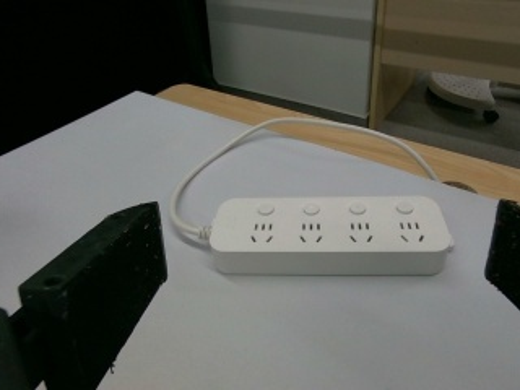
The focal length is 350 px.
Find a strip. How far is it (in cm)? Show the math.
Location: (327, 236)
Endpoints: (207, 235), (450, 235)
Size in the image = 450 - 207 = 243 px
True size: about 20.3 cm
Depth = focal length * true size / size in the image = 350 * 20.3 / 243 = 29.2 cm
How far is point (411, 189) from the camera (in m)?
0.38
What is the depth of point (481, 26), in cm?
119.1
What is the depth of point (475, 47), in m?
1.23
